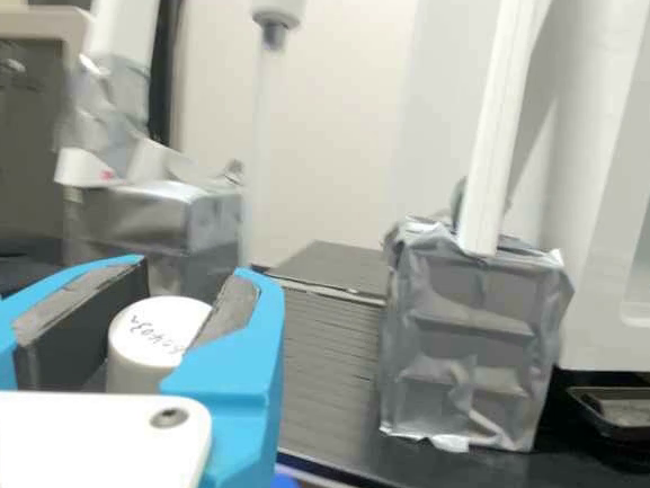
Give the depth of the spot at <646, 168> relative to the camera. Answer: 28.2 centimetres
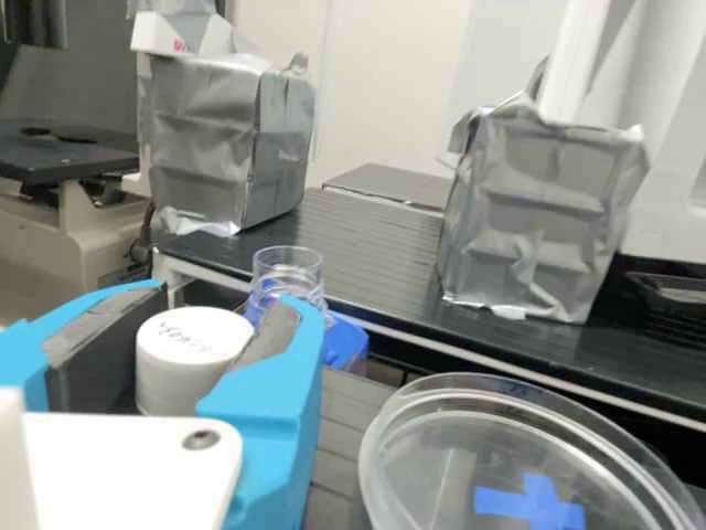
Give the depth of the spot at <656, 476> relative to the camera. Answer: 16.0 centimetres
